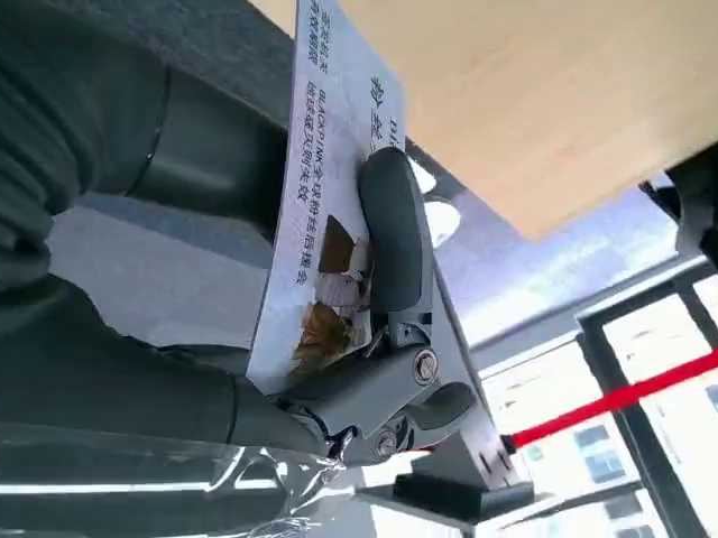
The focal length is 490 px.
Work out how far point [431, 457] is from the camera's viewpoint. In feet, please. 3.7 feet
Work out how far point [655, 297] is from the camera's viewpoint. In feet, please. 9.8 feet
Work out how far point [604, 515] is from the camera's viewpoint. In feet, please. 9.5 feet
